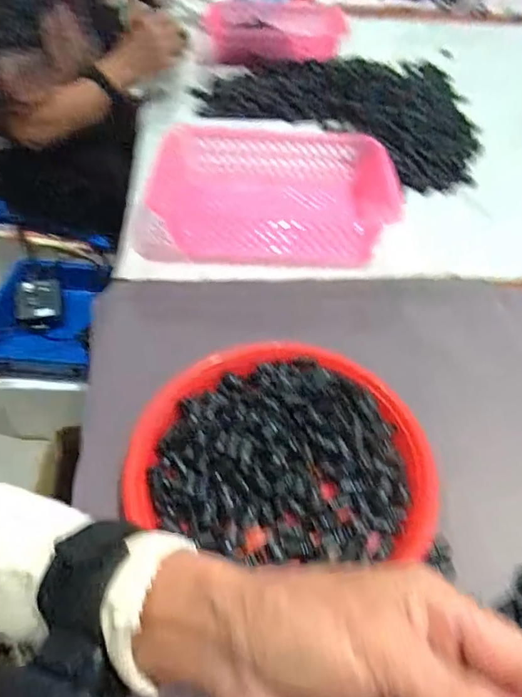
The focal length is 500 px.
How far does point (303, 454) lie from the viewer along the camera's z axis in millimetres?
438

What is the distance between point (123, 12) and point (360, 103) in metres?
0.483

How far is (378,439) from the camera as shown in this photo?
454mm

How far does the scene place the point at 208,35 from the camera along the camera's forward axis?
1224 millimetres

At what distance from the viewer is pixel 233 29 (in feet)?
3.660

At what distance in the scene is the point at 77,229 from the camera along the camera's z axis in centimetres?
114.6

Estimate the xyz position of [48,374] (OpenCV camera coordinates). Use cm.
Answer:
(-38.0, 4.6, 91.2)

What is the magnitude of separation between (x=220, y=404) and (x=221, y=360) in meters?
0.045

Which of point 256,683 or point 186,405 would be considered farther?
point 186,405

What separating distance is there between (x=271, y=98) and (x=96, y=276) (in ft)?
1.581

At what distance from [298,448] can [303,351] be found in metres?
0.108

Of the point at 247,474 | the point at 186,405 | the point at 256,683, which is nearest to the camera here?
the point at 256,683

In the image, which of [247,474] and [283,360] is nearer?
[247,474]

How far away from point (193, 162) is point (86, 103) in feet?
0.965

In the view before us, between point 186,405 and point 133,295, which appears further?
point 133,295

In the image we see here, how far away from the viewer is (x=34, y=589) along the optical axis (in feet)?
0.770

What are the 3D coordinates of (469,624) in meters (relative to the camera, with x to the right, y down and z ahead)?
(0.073, 0.097, 0.174)

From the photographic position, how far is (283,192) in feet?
2.468

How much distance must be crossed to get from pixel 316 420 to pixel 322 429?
10 millimetres

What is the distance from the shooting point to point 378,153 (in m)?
0.703

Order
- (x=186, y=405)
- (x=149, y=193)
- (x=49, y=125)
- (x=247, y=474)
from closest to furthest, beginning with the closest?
(x=247, y=474) < (x=186, y=405) < (x=149, y=193) < (x=49, y=125)

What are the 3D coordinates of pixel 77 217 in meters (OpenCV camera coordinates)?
(-0.401, -0.289, 1.105)

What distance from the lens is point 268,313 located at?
22.76 inches
